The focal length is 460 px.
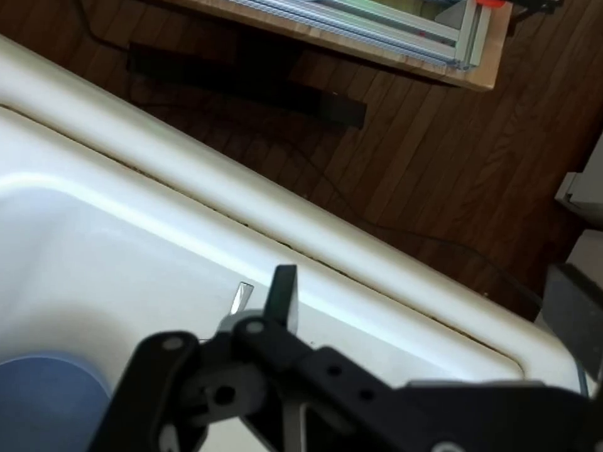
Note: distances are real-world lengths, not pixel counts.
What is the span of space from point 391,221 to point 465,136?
358mm

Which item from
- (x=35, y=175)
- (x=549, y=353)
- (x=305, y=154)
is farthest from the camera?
(x=305, y=154)

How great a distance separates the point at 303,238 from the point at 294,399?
14.33 inches

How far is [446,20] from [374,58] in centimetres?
10.7

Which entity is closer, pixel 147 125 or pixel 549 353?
pixel 147 125

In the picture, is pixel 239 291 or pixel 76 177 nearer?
pixel 76 177

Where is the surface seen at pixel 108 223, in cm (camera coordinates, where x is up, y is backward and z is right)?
(0.3, -55.6, -22.4)

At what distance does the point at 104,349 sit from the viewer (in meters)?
0.583

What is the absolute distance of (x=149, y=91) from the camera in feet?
4.199

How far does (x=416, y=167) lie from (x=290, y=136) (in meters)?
0.402

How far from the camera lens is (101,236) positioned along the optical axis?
560 millimetres

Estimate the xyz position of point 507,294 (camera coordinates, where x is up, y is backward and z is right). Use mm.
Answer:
(-234, -1521, 702)

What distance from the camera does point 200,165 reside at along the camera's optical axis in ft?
1.424

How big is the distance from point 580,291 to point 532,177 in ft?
4.987

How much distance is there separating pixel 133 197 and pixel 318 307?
0.662 ft

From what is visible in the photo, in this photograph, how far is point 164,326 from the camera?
0.586 meters

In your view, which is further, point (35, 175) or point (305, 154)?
point (305, 154)

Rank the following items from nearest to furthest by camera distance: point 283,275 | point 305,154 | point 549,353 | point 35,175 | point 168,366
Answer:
point 168,366
point 283,275
point 35,175
point 549,353
point 305,154

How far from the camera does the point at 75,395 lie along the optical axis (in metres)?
0.575

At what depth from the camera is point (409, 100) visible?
138.6 centimetres

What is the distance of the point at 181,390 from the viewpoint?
101mm

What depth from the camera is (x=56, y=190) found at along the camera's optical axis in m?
0.423

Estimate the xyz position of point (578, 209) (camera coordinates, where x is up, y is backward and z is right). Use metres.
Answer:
(0.053, -1.471, 0.919)
